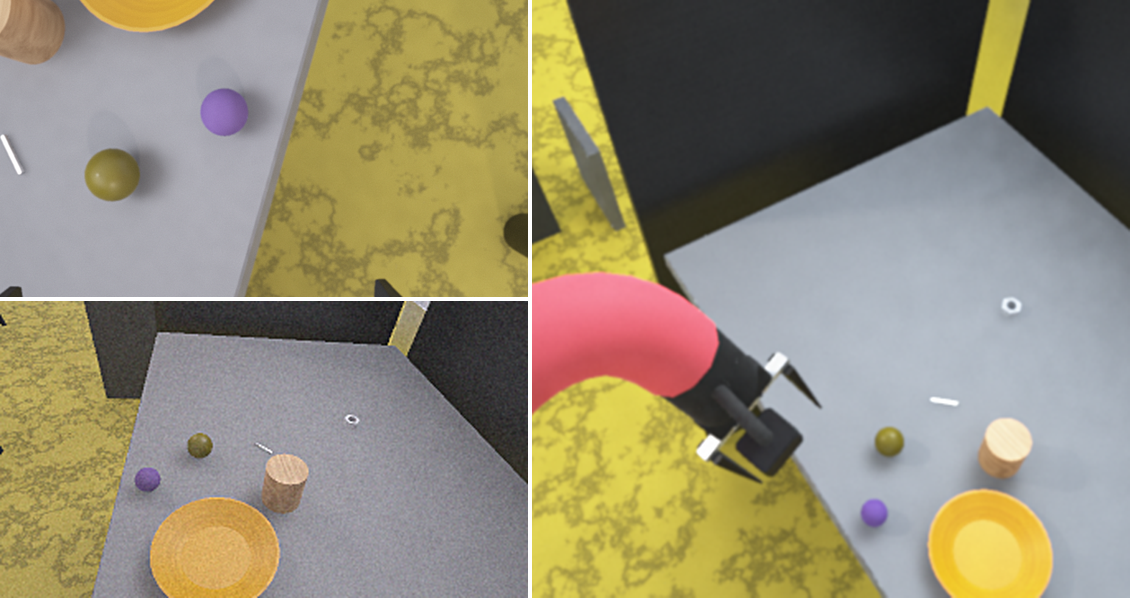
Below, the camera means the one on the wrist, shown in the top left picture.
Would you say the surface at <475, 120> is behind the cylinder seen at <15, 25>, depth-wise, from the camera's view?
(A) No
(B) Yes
(B) Yes
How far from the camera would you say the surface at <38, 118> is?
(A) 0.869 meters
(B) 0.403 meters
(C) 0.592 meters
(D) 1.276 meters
(B) 0.403 meters
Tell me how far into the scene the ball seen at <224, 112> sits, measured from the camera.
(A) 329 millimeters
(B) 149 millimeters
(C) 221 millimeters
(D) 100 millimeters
(A) 329 millimeters
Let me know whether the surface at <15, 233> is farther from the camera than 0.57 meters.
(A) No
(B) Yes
(A) No
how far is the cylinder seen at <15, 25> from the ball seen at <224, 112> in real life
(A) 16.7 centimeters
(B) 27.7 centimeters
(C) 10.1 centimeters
(A) 16.7 centimeters
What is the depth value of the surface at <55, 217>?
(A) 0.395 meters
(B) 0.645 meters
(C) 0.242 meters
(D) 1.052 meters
(A) 0.395 meters
